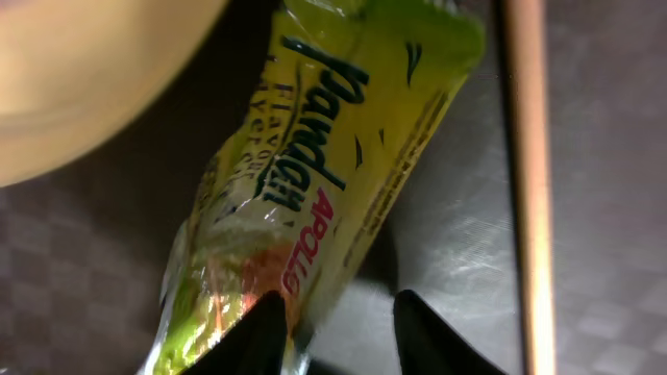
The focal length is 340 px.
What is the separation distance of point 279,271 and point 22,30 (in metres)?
0.086

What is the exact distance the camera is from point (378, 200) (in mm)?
85

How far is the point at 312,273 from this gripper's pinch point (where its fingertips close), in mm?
13

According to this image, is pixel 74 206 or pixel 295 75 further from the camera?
pixel 74 206

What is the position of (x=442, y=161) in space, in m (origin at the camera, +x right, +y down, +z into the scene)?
(0.029, -0.007, 0.091)

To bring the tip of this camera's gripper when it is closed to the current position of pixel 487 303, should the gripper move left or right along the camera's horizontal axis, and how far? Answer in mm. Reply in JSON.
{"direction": "right", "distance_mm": 48}

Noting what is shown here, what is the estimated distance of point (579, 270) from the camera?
9.9 centimetres

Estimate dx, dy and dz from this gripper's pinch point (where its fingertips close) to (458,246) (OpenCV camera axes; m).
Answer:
(0.037, -0.017, 0.004)

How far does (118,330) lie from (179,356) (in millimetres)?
39

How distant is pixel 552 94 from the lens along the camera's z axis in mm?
84

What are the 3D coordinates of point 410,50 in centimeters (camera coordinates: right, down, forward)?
(1.6, -3.1, 7.5)

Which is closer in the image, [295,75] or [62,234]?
[295,75]

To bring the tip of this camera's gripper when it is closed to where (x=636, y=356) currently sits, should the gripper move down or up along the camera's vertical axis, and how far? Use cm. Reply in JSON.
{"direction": "down", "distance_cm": 2.1}

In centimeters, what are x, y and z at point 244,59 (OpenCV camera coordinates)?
(-2.3, -3.3, 8.6)

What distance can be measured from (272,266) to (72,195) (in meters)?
0.066

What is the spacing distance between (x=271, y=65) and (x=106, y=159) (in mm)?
57

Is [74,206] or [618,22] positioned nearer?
[618,22]

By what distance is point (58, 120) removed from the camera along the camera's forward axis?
87 millimetres

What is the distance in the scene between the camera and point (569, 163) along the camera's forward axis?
3.51 inches

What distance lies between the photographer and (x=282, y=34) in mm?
79

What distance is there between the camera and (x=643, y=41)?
0.079 m

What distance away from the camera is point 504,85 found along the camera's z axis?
0.084 m

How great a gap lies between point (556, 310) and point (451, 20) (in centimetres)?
9.2

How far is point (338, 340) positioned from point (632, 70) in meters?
0.111

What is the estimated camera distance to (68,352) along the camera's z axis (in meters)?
0.123
